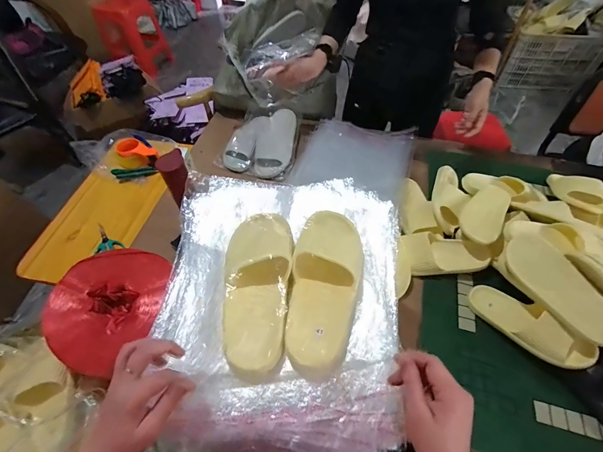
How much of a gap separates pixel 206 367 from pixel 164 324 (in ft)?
0.398

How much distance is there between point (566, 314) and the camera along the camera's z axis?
693mm

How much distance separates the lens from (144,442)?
33.8 centimetres

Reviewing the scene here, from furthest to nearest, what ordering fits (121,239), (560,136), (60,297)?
(560,136) > (121,239) > (60,297)

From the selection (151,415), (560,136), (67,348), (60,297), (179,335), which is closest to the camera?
(151,415)

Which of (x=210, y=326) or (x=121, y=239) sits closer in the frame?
(x=210, y=326)

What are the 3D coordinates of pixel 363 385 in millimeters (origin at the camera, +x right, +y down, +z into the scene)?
(83, 212, 419)

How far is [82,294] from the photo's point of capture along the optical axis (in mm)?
683

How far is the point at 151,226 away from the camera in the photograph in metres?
0.990

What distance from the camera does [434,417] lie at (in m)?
0.326

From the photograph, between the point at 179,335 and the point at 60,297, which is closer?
the point at 179,335

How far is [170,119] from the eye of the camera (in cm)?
142.5

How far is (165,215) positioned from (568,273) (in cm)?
108.3

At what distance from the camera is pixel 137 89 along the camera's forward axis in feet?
6.601

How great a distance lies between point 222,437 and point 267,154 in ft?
2.819

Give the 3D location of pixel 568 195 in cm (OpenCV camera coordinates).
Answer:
(74.6, -8.6, 88.0)

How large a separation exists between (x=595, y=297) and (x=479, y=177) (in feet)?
1.499

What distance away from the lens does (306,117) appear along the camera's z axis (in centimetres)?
113.3

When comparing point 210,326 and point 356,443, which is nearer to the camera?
point 356,443

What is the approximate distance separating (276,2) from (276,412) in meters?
1.549

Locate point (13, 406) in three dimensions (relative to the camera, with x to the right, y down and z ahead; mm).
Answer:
(-589, 370, 644)

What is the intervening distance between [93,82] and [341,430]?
2196 millimetres

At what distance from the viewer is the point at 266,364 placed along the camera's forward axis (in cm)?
43.2
